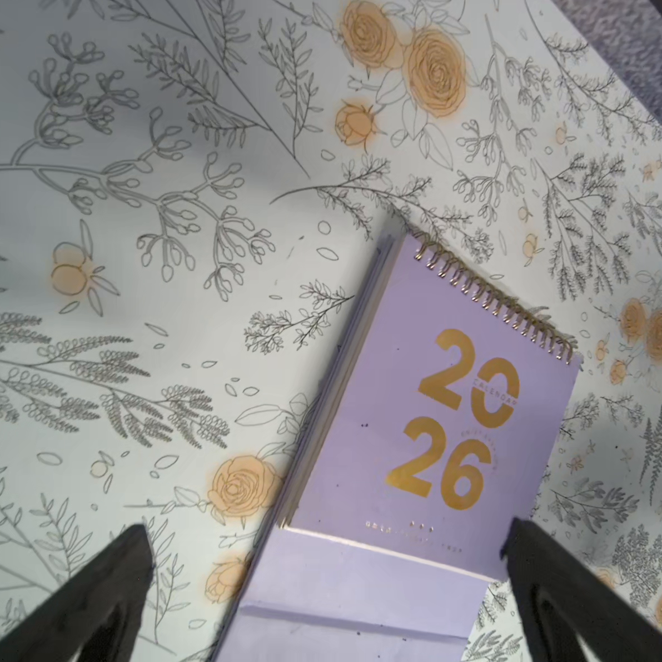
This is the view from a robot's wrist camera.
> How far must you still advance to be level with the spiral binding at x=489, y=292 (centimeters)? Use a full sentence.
Moving straight along its axis, the tool tip reaches the level of the spiral binding at x=489, y=292 after 13.0 cm.
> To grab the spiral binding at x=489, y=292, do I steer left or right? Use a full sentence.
With the gripper as reference, the spiral binding at x=489, y=292 sits to the right.
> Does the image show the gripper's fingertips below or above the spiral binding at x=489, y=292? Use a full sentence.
In the image, the gripper's fingertips are below the spiral binding at x=489, y=292.
